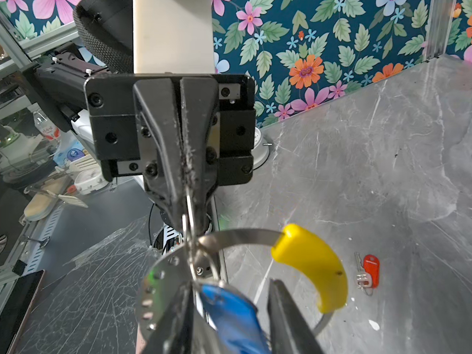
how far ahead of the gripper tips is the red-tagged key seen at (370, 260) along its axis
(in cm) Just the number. 21.2
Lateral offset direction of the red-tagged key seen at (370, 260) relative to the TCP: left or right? right
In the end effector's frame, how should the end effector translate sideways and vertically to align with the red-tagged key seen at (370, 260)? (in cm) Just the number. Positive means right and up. 22.0, -23.3
